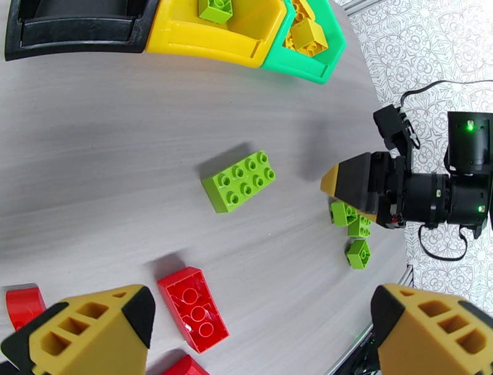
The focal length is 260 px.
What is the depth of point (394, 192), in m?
0.234
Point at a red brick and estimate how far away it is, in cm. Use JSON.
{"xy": [192, 308], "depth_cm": 17.0}
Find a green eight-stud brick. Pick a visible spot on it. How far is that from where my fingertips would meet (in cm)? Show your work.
Where the fingertips would meet: pixel (260, 309), depth ≈ 9.0 cm
Green eight-stud brick: pixel (239, 181), depth ≈ 22.0 cm
Forward = object depth - fingertip depth = 22.0 - 9.0 = 13.0 cm
Right of the fingertips ≈ -1.5 cm
Down from the fingertips ≈ -5.0 cm
Total distance = sqrt(forward^2 + right^2 + down^2) = sqrt(13.0^2 + (-1.5)^2 + (-5.0)^2) = 14.0 cm
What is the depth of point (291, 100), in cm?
32.2
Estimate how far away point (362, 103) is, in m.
0.485
